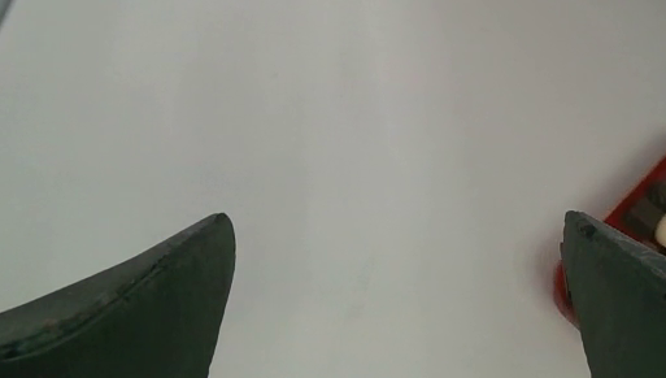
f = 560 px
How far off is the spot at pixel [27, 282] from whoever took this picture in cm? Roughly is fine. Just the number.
39

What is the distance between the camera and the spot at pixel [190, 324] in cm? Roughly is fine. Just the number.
12

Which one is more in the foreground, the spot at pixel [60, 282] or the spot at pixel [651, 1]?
spot at pixel [60, 282]

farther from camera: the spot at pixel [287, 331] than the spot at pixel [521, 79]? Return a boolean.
false

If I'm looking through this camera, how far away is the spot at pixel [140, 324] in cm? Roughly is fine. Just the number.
10

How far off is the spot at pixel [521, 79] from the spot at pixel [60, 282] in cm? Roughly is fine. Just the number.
41

